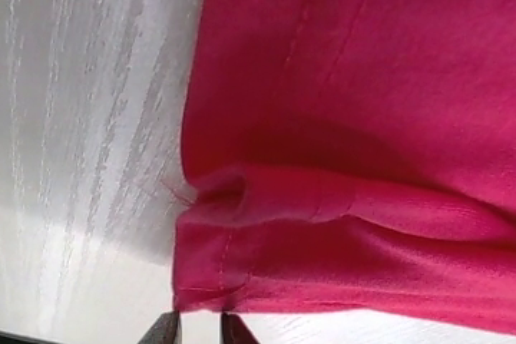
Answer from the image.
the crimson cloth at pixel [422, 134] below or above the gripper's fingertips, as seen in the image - Above.
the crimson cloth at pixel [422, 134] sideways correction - 4 centimeters to the right.
